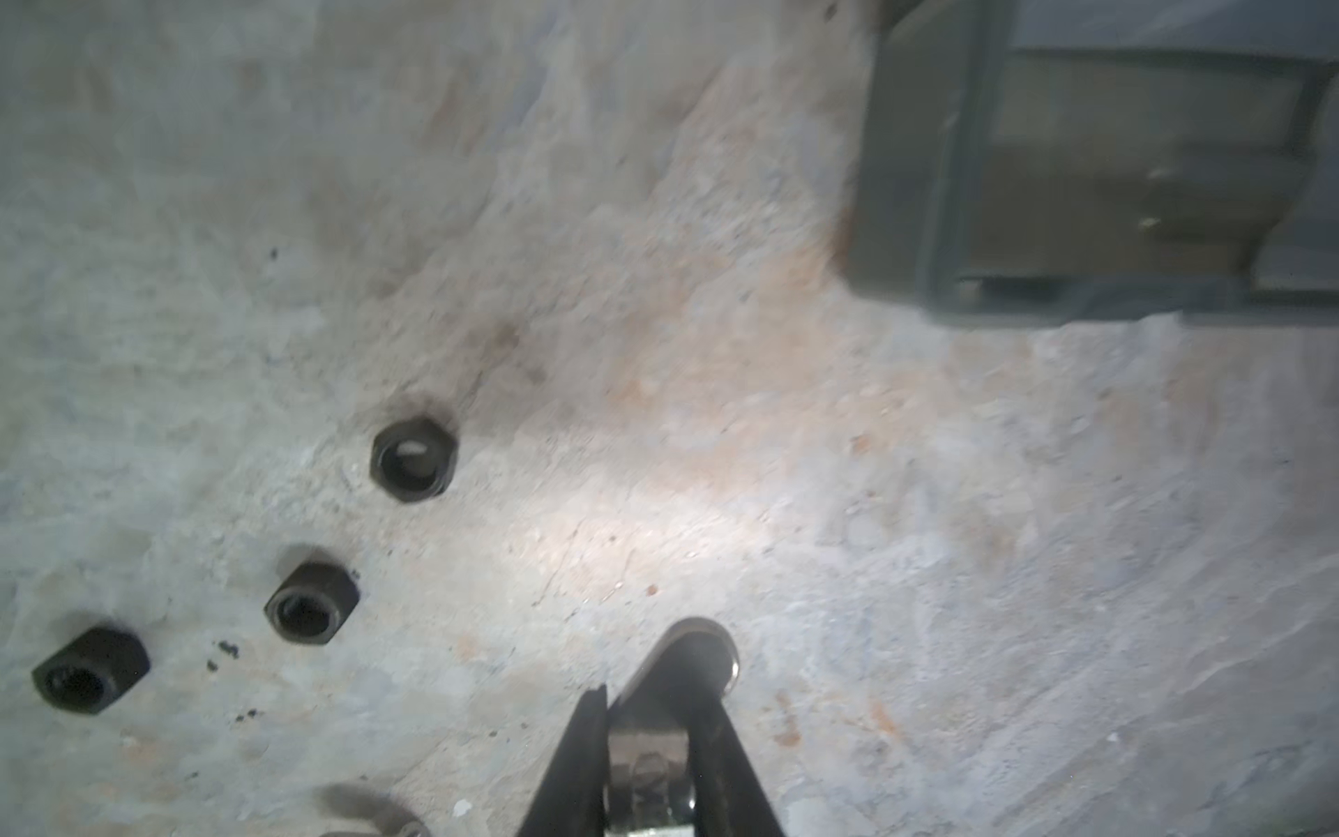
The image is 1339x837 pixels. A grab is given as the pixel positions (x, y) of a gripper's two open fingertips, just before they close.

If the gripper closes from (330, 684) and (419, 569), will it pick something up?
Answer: No

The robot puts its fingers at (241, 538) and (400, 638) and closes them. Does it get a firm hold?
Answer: Yes

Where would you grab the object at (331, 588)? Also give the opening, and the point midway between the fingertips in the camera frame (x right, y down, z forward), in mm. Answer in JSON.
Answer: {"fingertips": [[254, 557], [378, 635]], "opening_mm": 43, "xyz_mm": [-105, 46, 150]}

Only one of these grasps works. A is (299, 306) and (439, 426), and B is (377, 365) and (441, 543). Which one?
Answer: B

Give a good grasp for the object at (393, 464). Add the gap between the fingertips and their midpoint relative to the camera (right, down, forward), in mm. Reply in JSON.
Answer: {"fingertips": [[352, 400], [478, 505]], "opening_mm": 45, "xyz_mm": [-69, 3, 141]}

